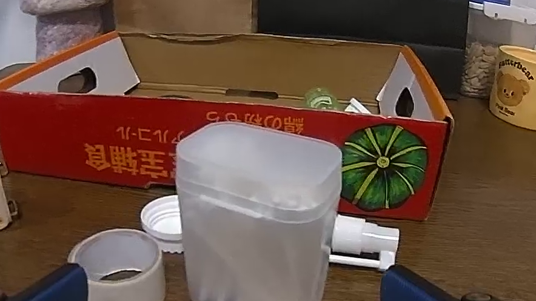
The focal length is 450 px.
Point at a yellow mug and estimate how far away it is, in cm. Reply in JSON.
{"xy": [532, 81], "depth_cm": 40.7}
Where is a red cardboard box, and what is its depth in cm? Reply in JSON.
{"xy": [105, 111], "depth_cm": 28.8}
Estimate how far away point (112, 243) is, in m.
0.223
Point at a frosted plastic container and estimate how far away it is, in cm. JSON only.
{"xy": [256, 193], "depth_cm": 16.7}
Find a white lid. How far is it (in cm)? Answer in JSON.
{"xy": [525, 15], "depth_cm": 45.0}
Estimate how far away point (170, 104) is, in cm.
27.5
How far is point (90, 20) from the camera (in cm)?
59.2
